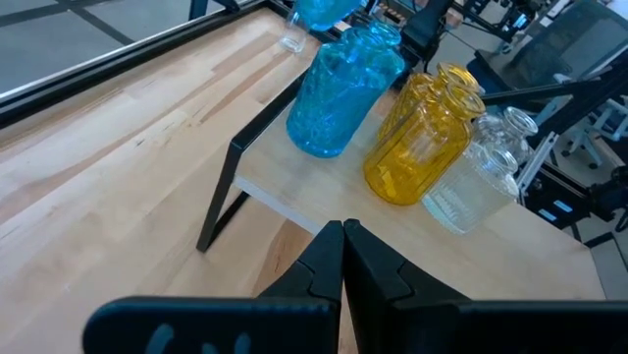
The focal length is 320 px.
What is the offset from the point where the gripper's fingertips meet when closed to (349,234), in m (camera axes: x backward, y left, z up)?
(0.018, 0.000, 0.003)

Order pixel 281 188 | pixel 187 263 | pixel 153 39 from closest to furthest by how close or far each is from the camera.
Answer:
1. pixel 281 188
2. pixel 187 263
3. pixel 153 39

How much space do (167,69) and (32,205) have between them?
28.3 centimetres

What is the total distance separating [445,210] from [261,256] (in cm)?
21.2

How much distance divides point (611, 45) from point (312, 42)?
229.8 centimetres

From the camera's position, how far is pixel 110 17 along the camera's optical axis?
1.86 metres

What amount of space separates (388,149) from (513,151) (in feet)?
0.40

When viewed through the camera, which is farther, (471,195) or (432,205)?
(432,205)

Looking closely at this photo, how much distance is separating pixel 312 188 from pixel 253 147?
62mm

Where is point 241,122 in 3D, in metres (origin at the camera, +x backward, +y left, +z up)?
(-0.502, 0.117, 0.091)

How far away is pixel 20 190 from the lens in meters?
0.32

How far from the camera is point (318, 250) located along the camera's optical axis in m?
0.08

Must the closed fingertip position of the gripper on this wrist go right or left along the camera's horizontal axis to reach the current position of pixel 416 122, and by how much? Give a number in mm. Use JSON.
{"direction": "right", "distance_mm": 71}

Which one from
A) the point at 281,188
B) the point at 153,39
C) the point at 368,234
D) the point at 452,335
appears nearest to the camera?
the point at 452,335

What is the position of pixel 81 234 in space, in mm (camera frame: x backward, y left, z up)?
(-315, 234, -55)

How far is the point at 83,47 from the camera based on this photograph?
64.16 inches

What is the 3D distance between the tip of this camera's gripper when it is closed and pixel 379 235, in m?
0.17

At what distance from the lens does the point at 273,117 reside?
0.870 ft

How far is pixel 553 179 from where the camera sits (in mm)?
784

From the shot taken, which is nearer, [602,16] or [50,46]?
[50,46]

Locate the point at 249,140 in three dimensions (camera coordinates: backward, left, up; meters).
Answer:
(-0.237, 0.049, 0.030)

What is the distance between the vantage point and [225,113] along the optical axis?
500mm

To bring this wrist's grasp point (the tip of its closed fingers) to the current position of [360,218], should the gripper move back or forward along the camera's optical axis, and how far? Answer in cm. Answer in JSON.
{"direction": "forward", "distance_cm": 16.6}

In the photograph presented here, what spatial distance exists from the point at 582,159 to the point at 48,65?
4.35m

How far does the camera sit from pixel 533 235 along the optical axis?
362mm

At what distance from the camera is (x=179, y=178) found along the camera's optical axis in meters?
0.40

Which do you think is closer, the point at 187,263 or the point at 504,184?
the point at 504,184
